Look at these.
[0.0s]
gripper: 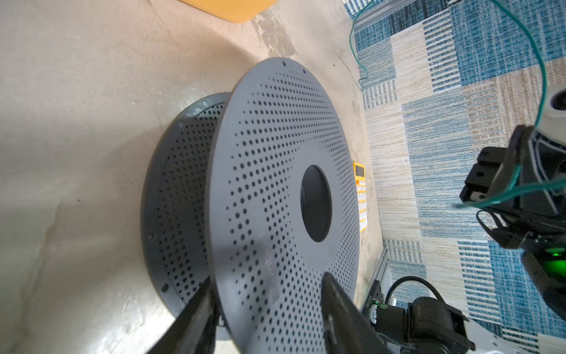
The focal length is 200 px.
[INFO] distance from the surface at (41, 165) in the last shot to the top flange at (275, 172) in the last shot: 4.2 inches
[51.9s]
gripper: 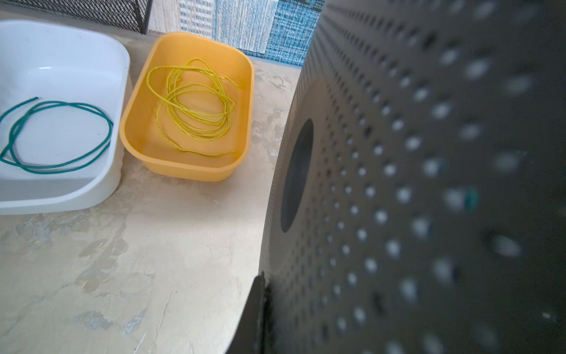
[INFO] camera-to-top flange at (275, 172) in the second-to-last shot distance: 4.3 inches
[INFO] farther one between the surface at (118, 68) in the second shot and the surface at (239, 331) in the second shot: the surface at (118, 68) in the second shot
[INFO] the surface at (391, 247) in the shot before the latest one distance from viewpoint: 26.8 inches
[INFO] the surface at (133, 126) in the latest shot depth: 10.7 inches
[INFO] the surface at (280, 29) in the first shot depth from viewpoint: 10.6 inches
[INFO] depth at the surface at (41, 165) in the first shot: 3.4 inches
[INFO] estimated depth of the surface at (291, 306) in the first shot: 4.0 inches
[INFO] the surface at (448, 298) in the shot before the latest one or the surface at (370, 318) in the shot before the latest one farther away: the surface at (448, 298) in the shot before the latest one
